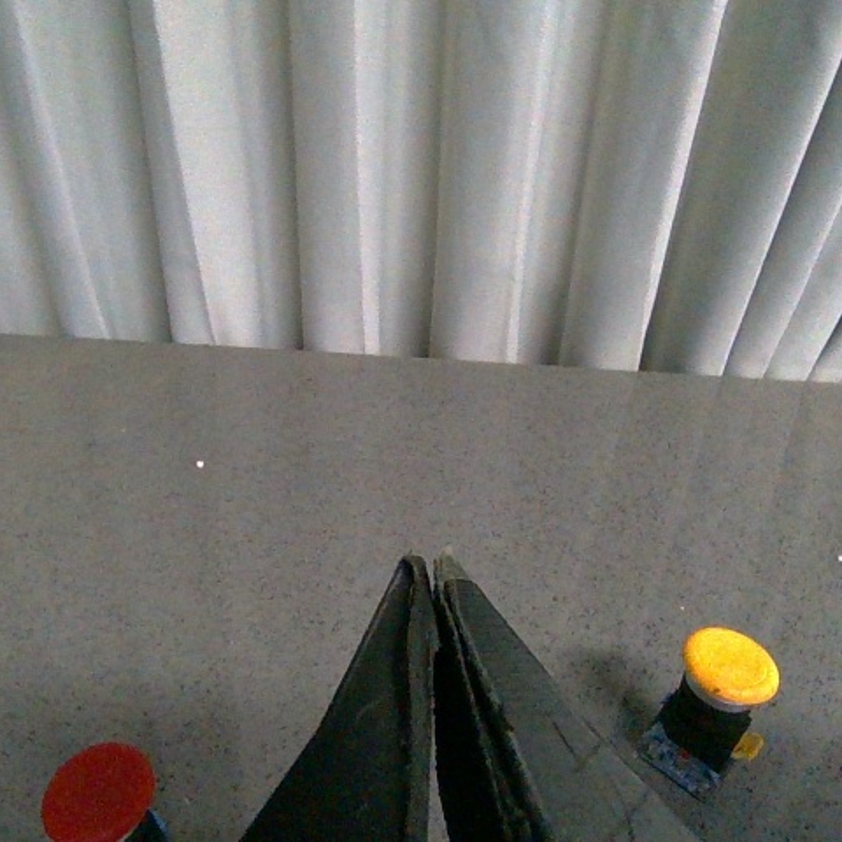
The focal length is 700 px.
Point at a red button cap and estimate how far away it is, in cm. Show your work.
Pixel: (95, 792)
Endpoints: (46, 792), (153, 792)
Size in pixels = 153 - 46 = 107 px
Physical size ~ 3.5 cm
Distance from the camera = focal length * physical size / size in pixels = 700 * 3.5 / 107 = 22.9 cm
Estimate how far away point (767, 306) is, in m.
0.641
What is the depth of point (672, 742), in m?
0.312
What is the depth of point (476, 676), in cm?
7.4
